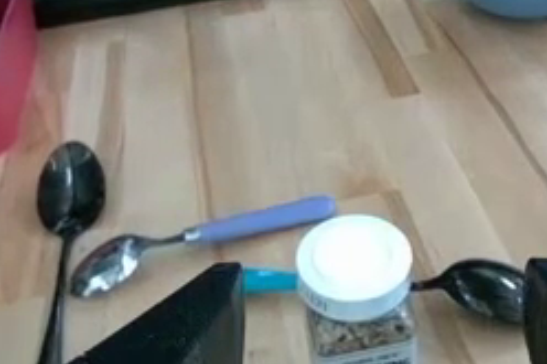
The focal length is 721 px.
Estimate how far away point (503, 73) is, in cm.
55.0
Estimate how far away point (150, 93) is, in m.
0.565
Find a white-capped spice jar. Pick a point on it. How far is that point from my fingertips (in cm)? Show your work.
Where the fingertips would meet: pixel (401, 299), depth ≈ 10.9 cm
White-capped spice jar: pixel (358, 327), depth ≈ 27.5 cm
Ahead = object depth - fingertip depth = 27.5 - 10.9 = 16.6 cm
Right of the fingertips ≈ 0.0 cm
Down from the fingertips ≈ 3.9 cm
Total distance = sqrt(ahead^2 + right^2 + down^2) = sqrt(16.6^2 + 0.0^2 + 3.9^2) = 17.1 cm
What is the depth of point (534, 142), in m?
0.487
